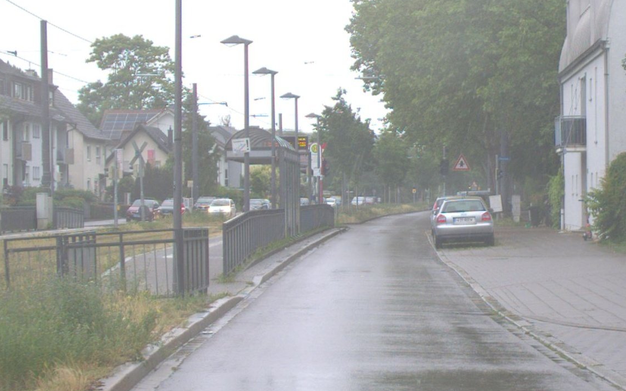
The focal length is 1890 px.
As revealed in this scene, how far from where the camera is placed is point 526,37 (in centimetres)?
7271

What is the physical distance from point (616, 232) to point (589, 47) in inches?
591

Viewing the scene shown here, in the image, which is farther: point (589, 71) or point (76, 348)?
point (589, 71)

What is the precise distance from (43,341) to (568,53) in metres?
62.0

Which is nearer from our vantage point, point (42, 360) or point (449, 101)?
point (42, 360)

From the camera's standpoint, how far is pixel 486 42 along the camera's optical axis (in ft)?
243

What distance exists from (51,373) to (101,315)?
239 cm

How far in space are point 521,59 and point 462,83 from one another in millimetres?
3465

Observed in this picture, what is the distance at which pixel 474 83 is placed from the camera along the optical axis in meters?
75.9

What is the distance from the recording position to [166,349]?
16647 millimetres

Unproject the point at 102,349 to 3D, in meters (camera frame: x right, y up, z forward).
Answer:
(-1.64, -1.19, 14.78)

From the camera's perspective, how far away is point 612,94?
57653 mm

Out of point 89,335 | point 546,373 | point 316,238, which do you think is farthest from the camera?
point 316,238

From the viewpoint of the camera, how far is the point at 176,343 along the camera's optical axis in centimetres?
1630

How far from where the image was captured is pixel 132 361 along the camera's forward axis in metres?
15.2

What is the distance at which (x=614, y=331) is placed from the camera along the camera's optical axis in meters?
20.7

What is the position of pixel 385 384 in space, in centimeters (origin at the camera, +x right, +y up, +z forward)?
(58, -149, 1501)

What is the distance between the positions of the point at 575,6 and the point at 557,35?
71.6 inches

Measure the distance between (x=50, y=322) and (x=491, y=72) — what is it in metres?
61.7

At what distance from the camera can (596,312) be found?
23599mm

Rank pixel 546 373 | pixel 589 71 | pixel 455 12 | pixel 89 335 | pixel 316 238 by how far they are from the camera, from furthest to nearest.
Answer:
pixel 455 12
pixel 589 71
pixel 316 238
pixel 546 373
pixel 89 335

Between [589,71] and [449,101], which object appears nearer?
[589,71]

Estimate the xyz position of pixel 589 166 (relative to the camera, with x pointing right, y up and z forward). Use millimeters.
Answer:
(9670, 996, 65890)
